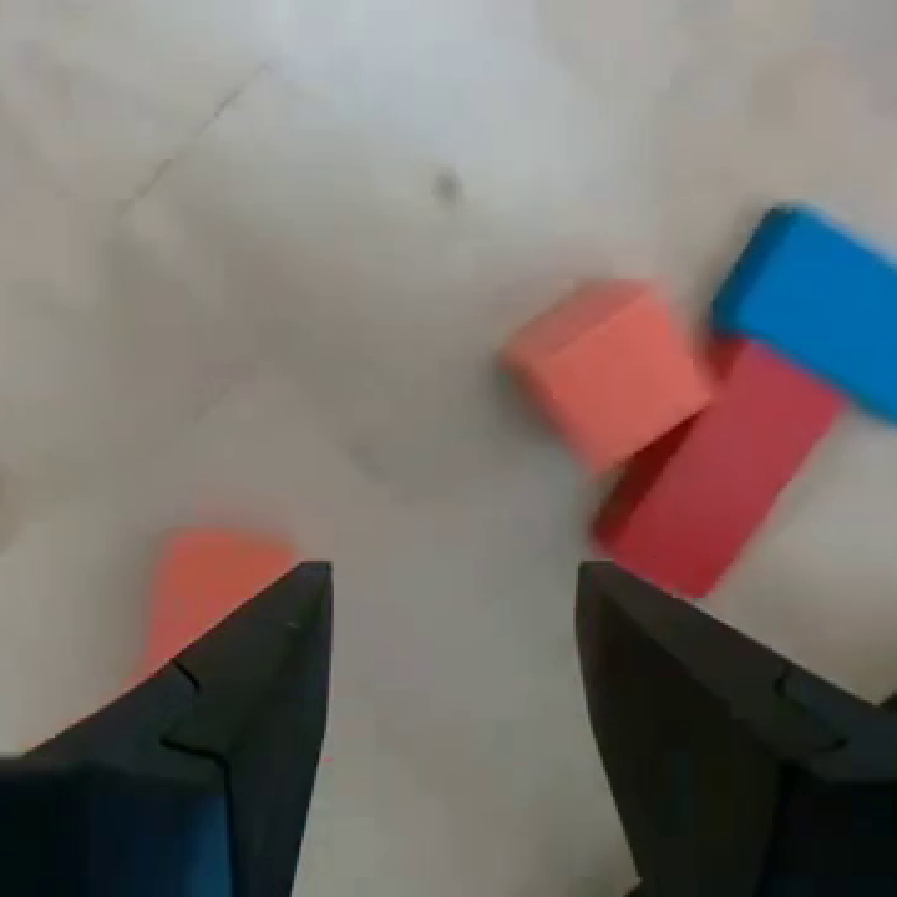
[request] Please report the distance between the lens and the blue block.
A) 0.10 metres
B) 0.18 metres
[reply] B
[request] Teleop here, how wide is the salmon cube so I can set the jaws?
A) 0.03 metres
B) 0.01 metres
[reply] A
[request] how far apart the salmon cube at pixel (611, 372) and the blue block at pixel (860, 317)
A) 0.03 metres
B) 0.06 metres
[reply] B
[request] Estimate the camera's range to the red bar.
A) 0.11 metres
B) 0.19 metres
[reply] B
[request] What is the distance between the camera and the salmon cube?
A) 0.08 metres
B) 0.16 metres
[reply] B
